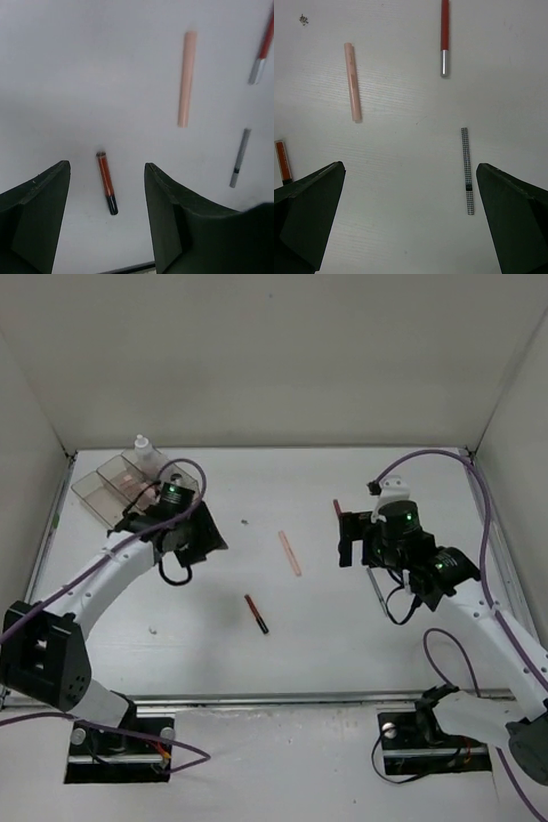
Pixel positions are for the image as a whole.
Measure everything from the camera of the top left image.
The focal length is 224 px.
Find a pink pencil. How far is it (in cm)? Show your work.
Pixel: (186, 79)
Endpoints: (183, 127), (190, 30)
Apparent size = √((190 − 183)² + (127 − 30)²) = 97 px
Actual size ≈ 13.1 cm
Depth = focal length × actual size ÷ apparent size = 224 × 13.1 ÷ 97 = 30.3 cm
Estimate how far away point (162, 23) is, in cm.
26.5
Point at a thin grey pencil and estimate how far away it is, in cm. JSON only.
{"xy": [240, 157], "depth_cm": 43.4}
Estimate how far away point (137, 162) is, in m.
0.325
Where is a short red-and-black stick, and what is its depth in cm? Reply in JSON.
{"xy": [107, 183], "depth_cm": 30.3}
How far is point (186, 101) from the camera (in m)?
0.317
